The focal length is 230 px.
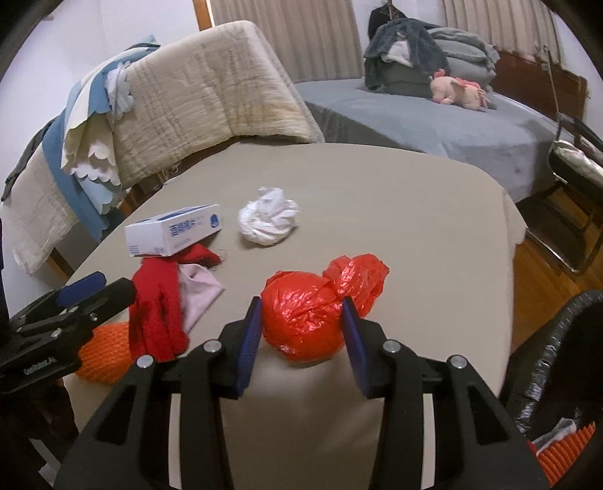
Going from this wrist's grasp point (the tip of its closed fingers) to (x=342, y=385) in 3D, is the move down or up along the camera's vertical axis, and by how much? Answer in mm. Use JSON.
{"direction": "down", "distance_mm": 50}

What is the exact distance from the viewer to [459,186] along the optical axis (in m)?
0.238

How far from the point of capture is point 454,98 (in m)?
0.739

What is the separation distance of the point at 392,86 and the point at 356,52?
4.593 feet

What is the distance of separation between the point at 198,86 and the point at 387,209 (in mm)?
428

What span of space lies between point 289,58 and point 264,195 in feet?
7.843

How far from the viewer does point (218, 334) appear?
0.546 feet

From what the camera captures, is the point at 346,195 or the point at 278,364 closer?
the point at 278,364

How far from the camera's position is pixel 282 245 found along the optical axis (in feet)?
0.736

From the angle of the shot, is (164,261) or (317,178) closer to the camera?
(164,261)

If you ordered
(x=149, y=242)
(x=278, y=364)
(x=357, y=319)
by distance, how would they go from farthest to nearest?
1. (x=149, y=242)
2. (x=278, y=364)
3. (x=357, y=319)

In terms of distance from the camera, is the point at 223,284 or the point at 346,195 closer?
the point at 223,284

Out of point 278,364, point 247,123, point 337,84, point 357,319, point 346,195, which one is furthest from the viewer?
point 337,84

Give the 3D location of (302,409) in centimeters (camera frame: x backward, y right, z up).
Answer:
(-11.9, 0.0, -10.1)

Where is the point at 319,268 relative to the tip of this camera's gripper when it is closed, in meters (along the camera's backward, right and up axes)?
(-0.067, 0.013, 0.019)

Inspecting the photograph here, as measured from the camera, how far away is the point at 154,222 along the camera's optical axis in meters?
0.163

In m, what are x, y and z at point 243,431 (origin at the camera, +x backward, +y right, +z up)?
(-0.110, -0.038, -0.118)

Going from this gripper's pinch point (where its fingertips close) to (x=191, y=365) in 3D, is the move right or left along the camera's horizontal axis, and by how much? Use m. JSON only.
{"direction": "left", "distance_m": 0.039}

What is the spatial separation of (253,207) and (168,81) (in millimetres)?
378

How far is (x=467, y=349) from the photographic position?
0.120m

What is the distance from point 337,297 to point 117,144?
1.807 feet

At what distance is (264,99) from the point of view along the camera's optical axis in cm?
36.7

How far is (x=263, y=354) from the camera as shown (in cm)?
15.0

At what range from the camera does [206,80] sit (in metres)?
0.346

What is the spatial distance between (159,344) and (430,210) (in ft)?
0.918

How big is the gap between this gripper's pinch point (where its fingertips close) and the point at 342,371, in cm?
5.0

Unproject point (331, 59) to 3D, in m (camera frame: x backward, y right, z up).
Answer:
(-1.832, 0.309, 1.980)
